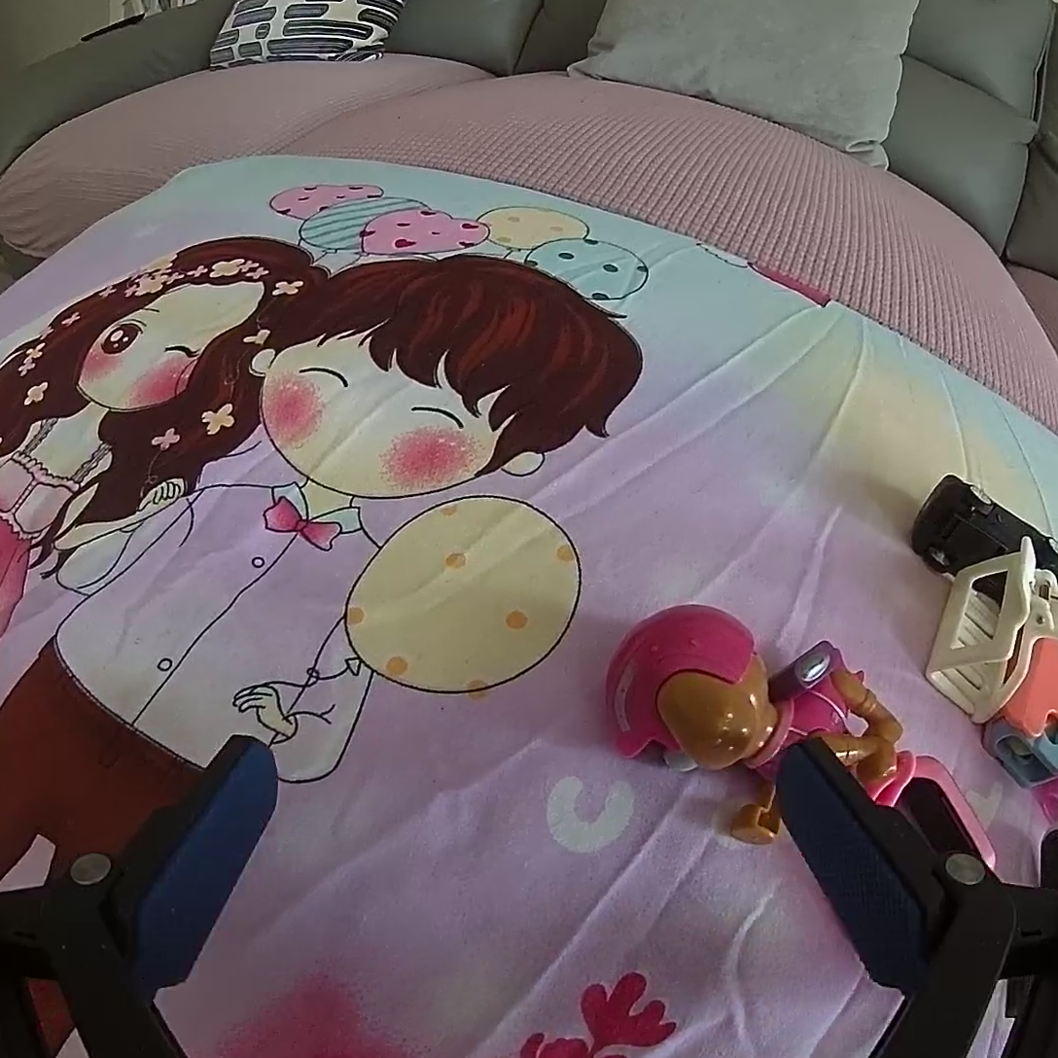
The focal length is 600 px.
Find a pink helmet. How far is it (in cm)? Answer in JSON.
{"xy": [684, 638], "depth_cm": 12.5}
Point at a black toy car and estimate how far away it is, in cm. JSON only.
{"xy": [960, 528], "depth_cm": 17.1}
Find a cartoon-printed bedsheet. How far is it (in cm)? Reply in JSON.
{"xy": [544, 422], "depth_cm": 19.6}
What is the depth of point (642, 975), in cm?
11.3
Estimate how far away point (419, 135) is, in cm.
38.6
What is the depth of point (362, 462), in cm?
18.6
